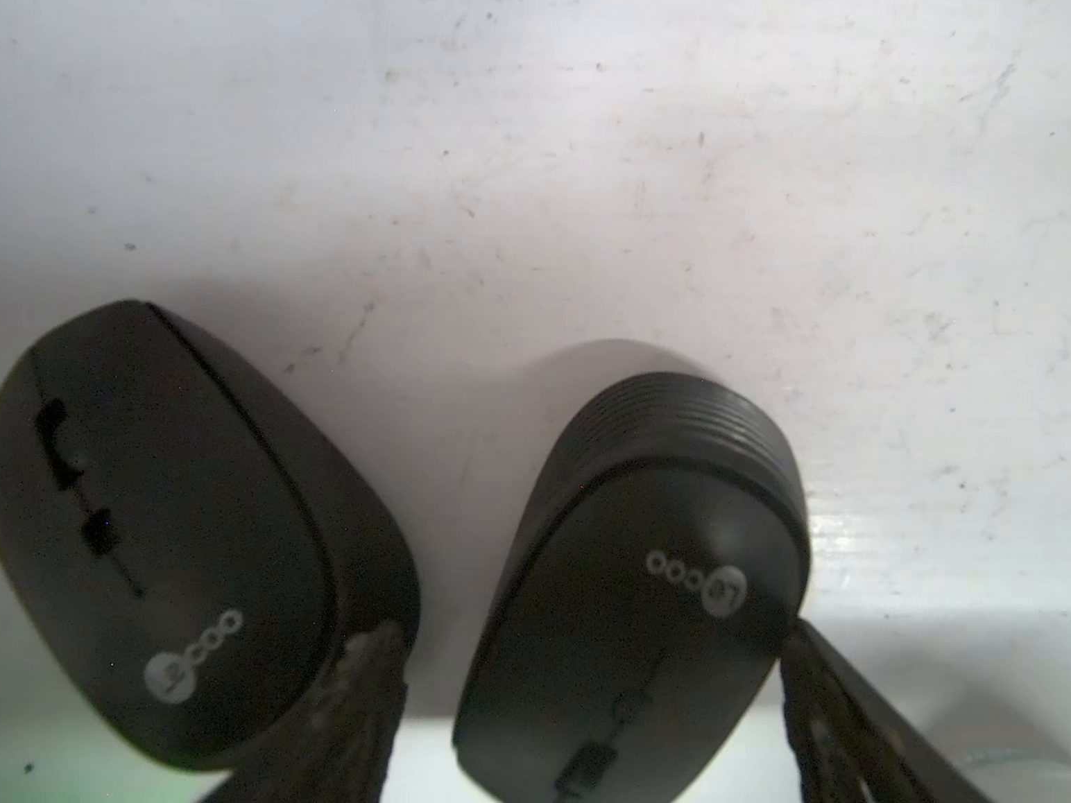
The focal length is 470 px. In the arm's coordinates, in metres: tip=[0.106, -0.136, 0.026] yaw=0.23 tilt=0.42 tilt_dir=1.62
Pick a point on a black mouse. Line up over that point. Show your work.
Black mouse: pixel (652, 587)
Where the gripper would land: (586, 642)
Error right in the image ≈ 0.012 m
Error up in the image ≈ 0.015 m
Image right, in the arm's axes = (cos(yaw), sin(yaw)) = (cos(0.23), sin(0.23)) = (0.974, 0.228)
Image up, in the arm's axes = (-sin(yaw), cos(yaw)) = (-0.228, 0.974)
Move = error right × image right + error up × image up = 0.012 × (0.974, 0.228) + 0.015 × (-0.228, 0.974) = (0.008, 0.017) m
Goal = tip + move = (0.106, -0.136) + (0.008, 0.017) = (0.114, -0.119) m
Length of the move = √(0.008² + 0.017²) = 0.019 m
Lined up before moving (within 0.02 m)? 0.019 < 0.02, so yes
